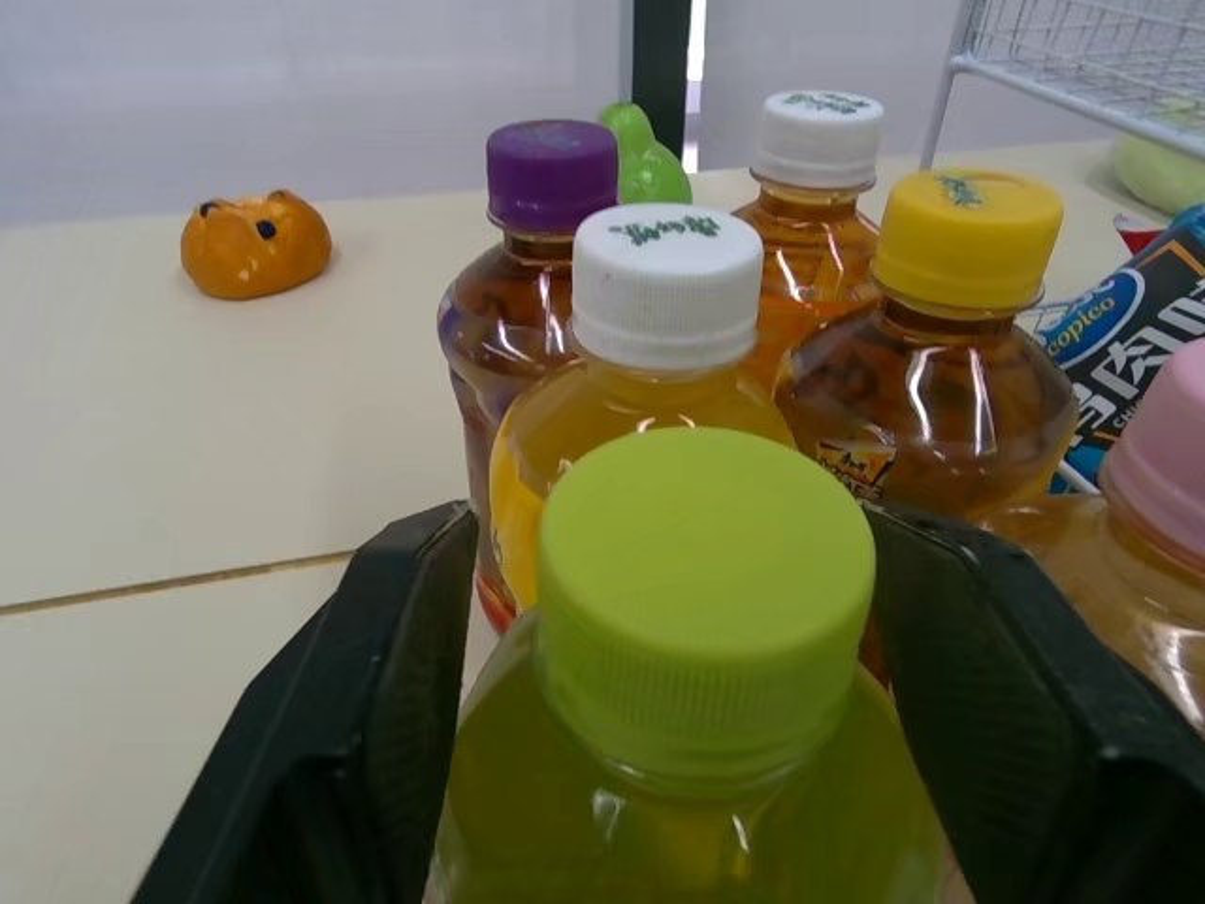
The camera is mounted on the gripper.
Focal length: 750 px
Compute the position of the orange toy relative to the camera in mm. Axis convention: x right, y down, z forward. (-202, -116, 419)
camera frame is x right, y down, z forward. where is the purple-capped bottle, in mm? (-11, -57, 151)
